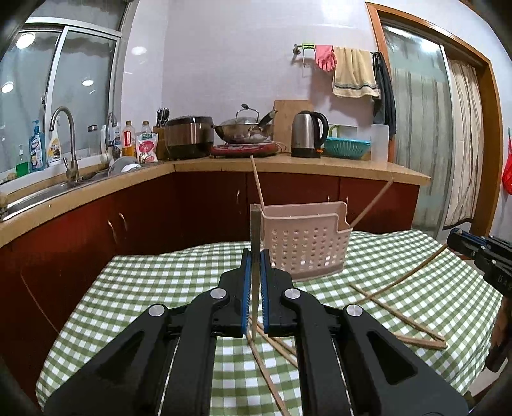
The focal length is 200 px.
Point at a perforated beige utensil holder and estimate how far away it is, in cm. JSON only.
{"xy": [304, 237], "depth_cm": 34.4}
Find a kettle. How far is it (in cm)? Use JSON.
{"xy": [306, 139], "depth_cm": 84.9}
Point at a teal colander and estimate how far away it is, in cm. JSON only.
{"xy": [336, 146], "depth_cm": 90.9}
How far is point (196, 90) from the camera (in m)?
1.237
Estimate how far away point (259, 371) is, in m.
0.192
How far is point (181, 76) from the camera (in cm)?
122.5
